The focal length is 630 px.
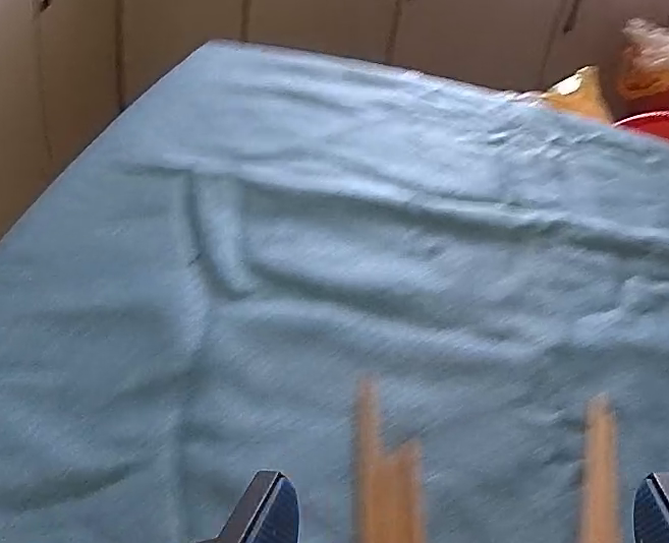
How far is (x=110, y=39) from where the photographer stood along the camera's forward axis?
4.901ft

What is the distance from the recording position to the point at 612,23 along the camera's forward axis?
4.153ft

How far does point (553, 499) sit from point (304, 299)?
0.15 m

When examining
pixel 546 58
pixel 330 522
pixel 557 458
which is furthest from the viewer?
pixel 546 58

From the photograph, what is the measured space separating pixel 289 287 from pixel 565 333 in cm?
14.3

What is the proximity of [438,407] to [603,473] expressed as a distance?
7.8cm

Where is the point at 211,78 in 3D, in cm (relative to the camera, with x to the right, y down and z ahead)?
(-10.6, -15.8, 49.6)

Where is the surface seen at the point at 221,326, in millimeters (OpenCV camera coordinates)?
(-53, 25, 288)

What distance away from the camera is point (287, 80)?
507mm

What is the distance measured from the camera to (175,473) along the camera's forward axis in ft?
0.74

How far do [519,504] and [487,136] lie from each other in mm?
315

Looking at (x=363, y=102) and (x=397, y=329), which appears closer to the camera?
(x=397, y=329)

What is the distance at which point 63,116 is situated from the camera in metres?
1.37

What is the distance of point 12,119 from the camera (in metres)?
1.17

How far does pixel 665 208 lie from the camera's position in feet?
1.39

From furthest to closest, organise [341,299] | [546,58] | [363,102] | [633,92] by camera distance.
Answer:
[546,58]
[633,92]
[363,102]
[341,299]

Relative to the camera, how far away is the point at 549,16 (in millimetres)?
1299

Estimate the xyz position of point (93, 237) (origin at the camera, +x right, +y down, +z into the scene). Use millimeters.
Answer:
(-134, -20, 328)

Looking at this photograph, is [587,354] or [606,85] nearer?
[587,354]

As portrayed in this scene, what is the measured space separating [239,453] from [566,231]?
0.25 m

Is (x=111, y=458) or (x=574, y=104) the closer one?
(x=111, y=458)

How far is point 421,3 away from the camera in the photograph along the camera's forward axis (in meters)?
1.35

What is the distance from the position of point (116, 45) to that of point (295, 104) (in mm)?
1293
